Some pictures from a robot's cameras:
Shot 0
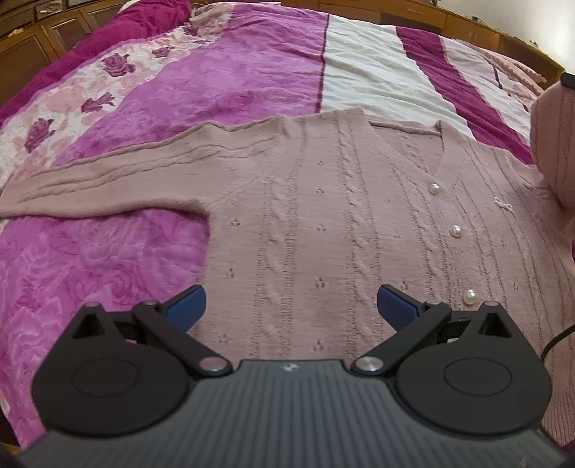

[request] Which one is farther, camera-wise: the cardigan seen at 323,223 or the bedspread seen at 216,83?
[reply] The bedspread.
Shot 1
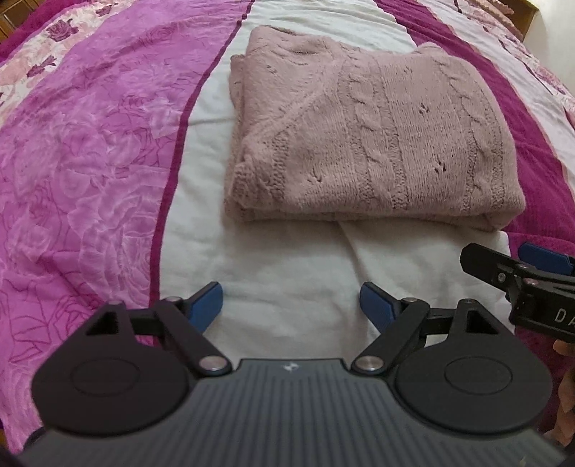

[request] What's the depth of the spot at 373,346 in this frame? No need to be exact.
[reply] 7 centimeters.
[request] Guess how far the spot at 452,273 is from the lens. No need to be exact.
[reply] 15 centimeters.
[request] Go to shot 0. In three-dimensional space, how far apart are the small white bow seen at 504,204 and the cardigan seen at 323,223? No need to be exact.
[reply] 24 centimeters.
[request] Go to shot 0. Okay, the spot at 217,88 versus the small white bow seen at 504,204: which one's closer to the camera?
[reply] The small white bow seen at 504,204.
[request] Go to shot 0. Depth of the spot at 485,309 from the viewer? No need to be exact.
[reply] 7 centimeters.
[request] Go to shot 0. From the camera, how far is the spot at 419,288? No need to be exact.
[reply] 20 centimeters.
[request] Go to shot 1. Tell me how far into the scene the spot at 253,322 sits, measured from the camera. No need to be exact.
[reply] 14 centimeters.
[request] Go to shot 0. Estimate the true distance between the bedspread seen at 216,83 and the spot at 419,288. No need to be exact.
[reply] 49 centimeters.
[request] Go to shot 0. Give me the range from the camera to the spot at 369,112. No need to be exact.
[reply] 41 centimeters.
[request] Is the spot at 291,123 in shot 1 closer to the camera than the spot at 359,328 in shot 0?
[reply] Yes.
